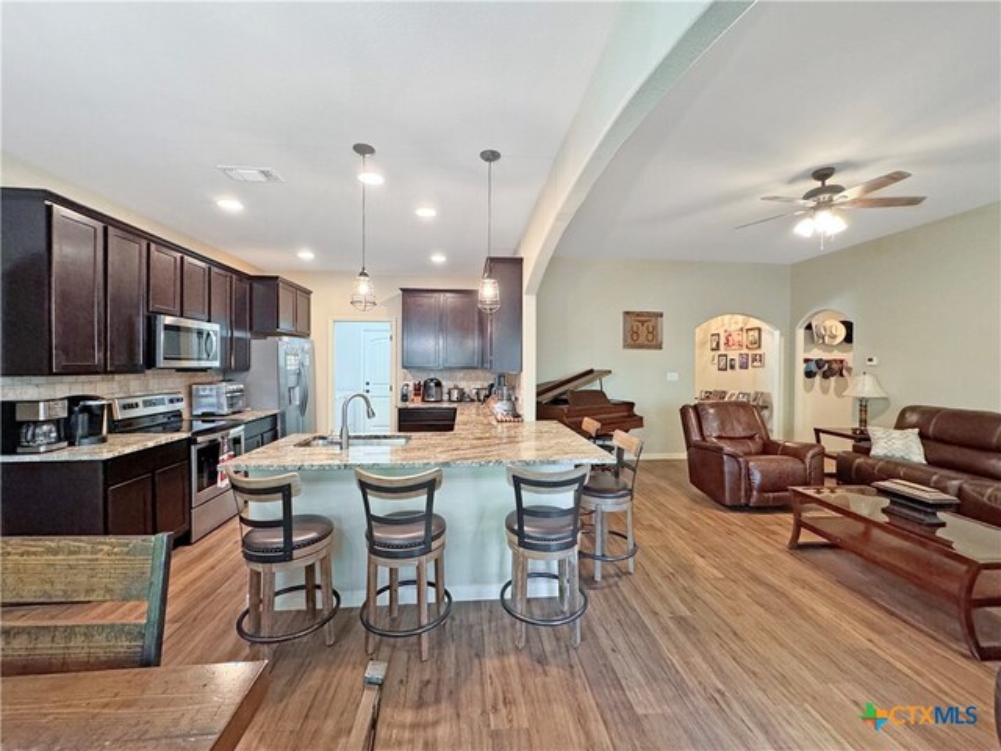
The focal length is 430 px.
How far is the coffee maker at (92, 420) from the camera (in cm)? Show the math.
Edge pixels: (89, 395), (89, 444)
Physical size ≈ 32.8 cm
Size in the image = 444 − 395 = 49 px
Distance = focal length × physical size ÷ size in the image = 430 × 32.8 ÷ 49 = 287.8 cm
